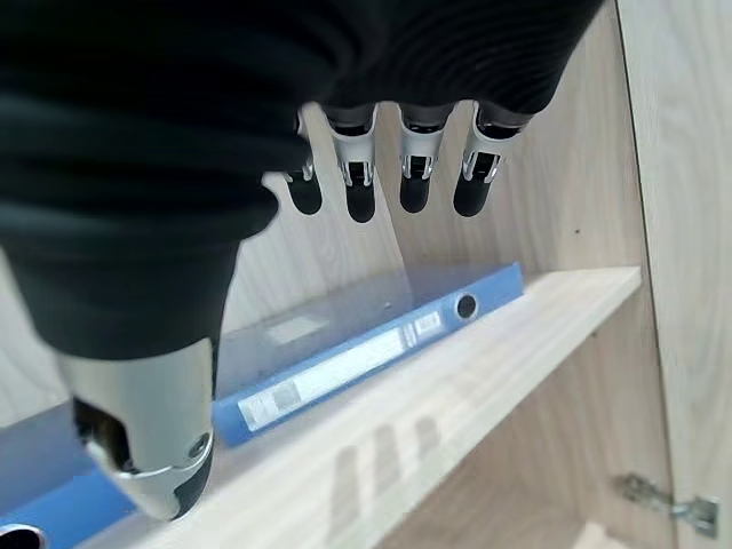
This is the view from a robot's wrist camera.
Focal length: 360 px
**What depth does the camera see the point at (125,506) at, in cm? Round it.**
24 cm

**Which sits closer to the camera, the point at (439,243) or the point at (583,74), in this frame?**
the point at (583,74)

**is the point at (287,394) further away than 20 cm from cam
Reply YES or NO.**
YES

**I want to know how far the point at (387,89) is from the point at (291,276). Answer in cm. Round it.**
44 cm

